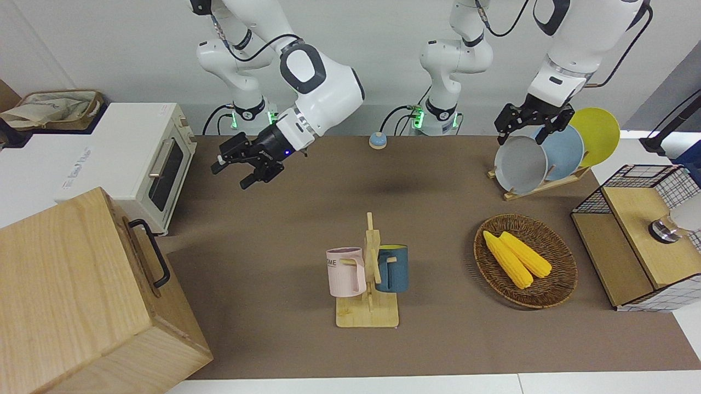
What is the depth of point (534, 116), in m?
0.703
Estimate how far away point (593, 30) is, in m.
0.530
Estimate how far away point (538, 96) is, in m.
0.606
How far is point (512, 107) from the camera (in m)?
0.700
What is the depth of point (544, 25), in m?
0.606
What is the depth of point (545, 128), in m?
0.761
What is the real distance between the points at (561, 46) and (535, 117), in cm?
15.2
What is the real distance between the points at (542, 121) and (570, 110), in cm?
5.5
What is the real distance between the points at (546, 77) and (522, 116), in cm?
11.3
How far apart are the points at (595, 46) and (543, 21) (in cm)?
10.8
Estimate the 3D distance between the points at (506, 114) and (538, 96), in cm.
10.2
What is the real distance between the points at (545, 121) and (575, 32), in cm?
20.0
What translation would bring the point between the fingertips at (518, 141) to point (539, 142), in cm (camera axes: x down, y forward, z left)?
0.2, -0.6, -4.4
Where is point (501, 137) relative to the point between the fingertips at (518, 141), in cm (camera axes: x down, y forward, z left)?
-0.6, -2.5, 5.1
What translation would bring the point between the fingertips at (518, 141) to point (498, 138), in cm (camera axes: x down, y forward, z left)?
-0.4, -1.9, 5.6
